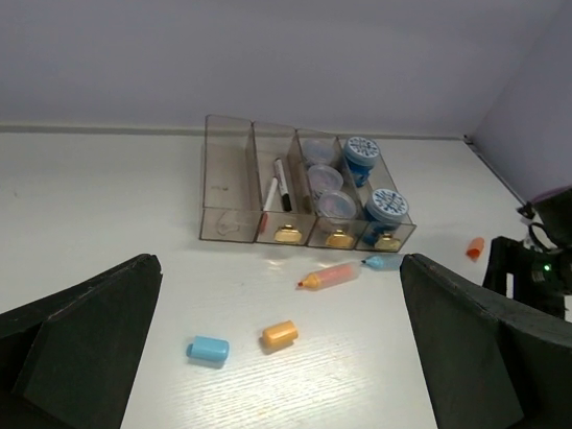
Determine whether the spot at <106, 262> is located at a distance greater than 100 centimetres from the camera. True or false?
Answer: false
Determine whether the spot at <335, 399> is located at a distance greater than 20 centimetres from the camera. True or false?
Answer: true
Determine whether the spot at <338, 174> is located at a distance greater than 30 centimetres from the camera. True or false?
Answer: true
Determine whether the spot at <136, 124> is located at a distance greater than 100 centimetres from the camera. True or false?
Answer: false
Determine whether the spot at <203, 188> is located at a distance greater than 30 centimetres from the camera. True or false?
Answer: true
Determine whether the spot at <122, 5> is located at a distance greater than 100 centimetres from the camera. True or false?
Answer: false
